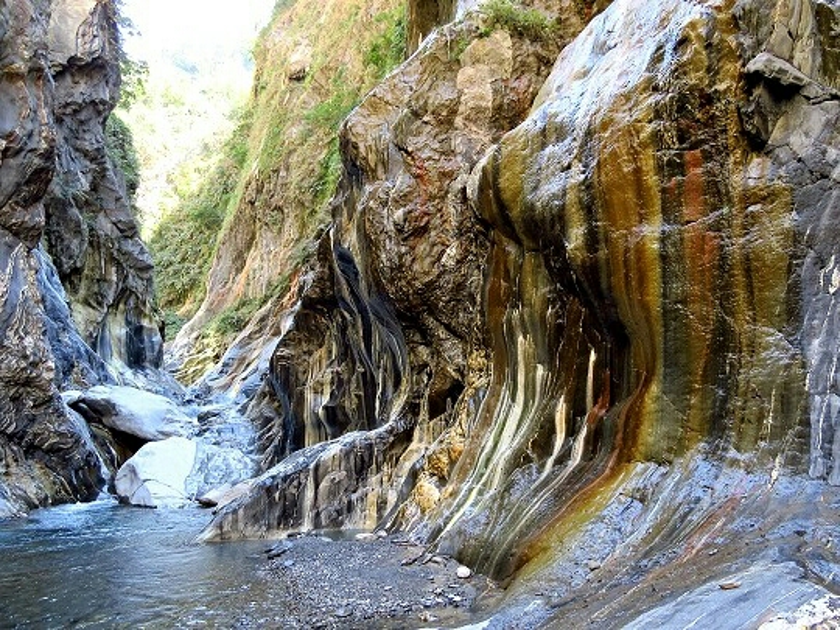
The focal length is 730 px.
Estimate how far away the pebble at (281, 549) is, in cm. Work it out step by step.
Edges: (267, 558), (291, 541)
Actual size ~ 32.9 cm
Apparent size = sqrt((291 - 267)**2 + (558 - 541)**2) = 29 px
Depth = focal length * actual size / apparent size = 730 * 32.9 / 29 = 828.2 cm
